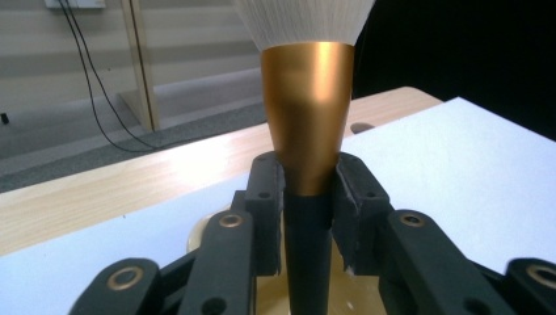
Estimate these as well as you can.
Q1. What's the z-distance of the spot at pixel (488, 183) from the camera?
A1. Around 350 millimetres

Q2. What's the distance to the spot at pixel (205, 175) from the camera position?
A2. Around 323 millimetres

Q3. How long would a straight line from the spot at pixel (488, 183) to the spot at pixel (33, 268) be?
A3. Around 462 millimetres

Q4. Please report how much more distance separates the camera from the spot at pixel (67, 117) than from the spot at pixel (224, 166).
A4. Around 1057 millimetres

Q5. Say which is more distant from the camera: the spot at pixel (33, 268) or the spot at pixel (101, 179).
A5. The spot at pixel (101, 179)

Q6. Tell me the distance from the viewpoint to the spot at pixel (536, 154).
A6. Around 420 millimetres

